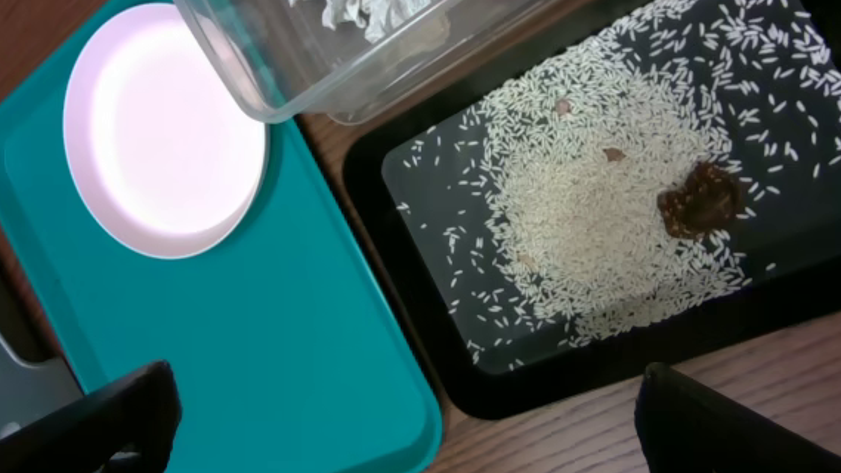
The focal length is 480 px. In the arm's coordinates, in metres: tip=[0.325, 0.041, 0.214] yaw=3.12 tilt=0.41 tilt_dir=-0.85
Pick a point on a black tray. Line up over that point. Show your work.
Black tray: at (809, 275)
Going straight down, the gripper lands at: (504, 225)
Error right in the image: about 0.162 m
Error up in the image: about -0.018 m
Image right, in the arm's axes = (cos(yaw), sin(yaw)) = (cos(3.12), sin(3.12)) = (-1.000, 0.022)
Image up, in the arm's axes = (-sin(yaw), cos(yaw)) = (-0.022, -1.000)
Move = error right * image right + error up * image up = 0.162 * (-1.000, 0.022) + (-0.018) * (-0.022, -1.000) = (-0.162, 0.022) m
Target = tip + move = (0.325, 0.041) + (-0.162, 0.022) = (0.163, 0.063) m
Distance to move = sqrt((-0.162)^2 + 0.022^2) = 0.163 m
Lined up already (within 0.02 m)? 0.163 >= 0.02, so no
